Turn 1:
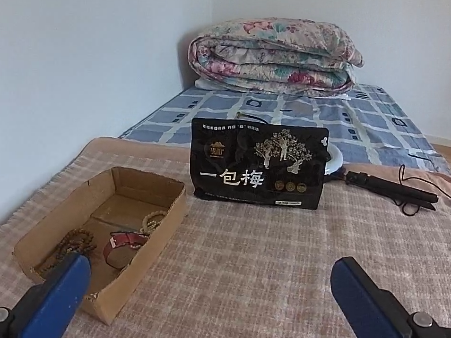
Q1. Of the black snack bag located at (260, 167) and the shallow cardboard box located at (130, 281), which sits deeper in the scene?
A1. the black snack bag

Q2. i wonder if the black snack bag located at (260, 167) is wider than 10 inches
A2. no

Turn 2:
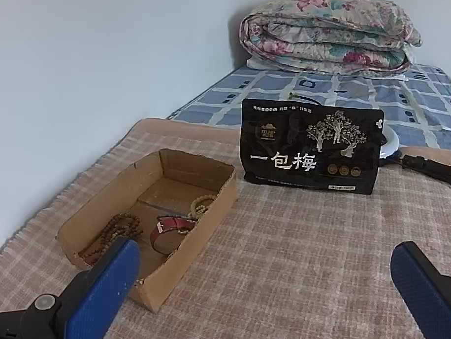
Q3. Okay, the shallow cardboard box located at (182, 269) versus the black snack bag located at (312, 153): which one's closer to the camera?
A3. the shallow cardboard box

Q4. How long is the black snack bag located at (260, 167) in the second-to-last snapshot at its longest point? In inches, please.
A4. 9.4 inches

